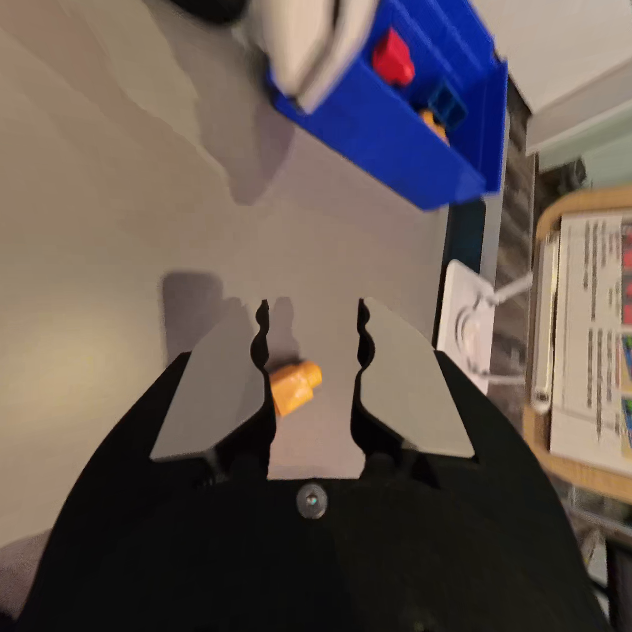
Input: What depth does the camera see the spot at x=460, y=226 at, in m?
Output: 0.47
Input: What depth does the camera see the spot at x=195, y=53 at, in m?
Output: 0.24
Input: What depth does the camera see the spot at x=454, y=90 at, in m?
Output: 0.41
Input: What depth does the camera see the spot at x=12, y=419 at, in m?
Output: 0.17
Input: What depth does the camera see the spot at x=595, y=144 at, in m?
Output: 2.45
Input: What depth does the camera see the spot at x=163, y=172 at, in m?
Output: 0.23
